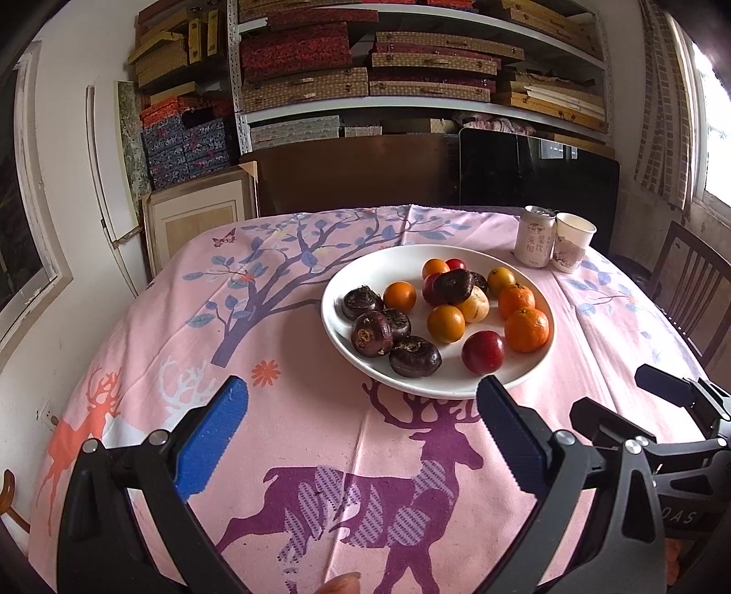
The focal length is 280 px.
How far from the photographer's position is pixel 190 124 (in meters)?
1.016

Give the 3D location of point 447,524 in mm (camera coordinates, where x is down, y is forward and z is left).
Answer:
(153, 140, -59)

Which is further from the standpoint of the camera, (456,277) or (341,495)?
(456,277)

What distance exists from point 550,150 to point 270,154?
1240 millimetres

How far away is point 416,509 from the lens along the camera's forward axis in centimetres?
15.4

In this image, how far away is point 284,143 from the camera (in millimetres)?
1063

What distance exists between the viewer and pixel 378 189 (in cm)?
112.2

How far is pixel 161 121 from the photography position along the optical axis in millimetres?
936

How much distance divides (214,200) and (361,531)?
1.282 metres

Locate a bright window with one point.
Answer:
(713, 128)

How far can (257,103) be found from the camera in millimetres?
909

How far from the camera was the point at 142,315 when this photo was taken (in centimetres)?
33.1

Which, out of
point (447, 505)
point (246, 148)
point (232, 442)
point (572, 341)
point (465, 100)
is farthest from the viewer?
point (246, 148)

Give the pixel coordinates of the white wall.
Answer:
(69, 151)

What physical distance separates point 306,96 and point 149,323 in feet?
3.431

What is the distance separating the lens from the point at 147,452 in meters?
0.055

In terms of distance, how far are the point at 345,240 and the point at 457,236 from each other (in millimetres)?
208

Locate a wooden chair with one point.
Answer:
[690, 279]

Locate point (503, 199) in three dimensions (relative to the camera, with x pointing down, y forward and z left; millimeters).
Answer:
(-439, 1049, -612)

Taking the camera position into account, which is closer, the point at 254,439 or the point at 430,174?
the point at 254,439
